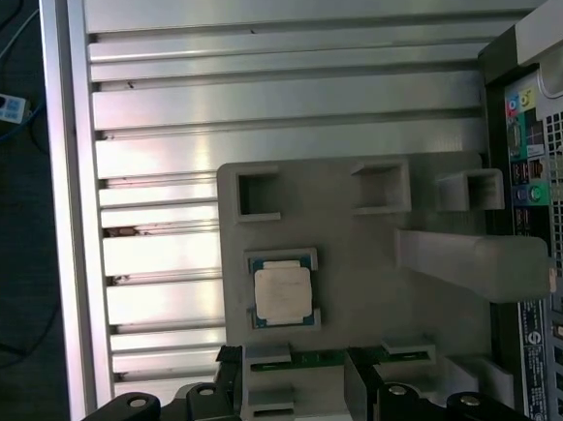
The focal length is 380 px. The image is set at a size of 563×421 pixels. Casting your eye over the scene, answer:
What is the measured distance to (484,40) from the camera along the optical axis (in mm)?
324

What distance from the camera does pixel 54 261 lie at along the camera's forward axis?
110.3 cm

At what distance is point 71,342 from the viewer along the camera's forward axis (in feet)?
0.992

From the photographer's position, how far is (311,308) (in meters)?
0.299

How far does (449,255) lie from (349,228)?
0.098 m

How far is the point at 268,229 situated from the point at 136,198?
0.111 metres

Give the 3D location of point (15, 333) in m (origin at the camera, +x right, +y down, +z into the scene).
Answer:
(-0.790, 0.365, 1.100)

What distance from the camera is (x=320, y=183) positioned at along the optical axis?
1.016 ft

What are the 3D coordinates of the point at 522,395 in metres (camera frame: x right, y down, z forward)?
(0.194, 0.149, 0.308)

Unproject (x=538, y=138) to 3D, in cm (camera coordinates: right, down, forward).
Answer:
(18.2, -5.1, 27.3)

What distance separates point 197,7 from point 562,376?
407 millimetres

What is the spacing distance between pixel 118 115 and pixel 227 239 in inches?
5.29

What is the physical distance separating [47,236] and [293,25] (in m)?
1.075

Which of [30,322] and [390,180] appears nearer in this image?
[390,180]

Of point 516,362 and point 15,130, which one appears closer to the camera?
point 516,362

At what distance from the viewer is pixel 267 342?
1.001ft

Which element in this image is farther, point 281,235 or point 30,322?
point 30,322

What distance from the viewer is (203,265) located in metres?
0.310

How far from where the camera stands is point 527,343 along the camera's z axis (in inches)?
12.02

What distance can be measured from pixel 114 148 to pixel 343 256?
20.5 cm

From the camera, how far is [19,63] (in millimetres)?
1101
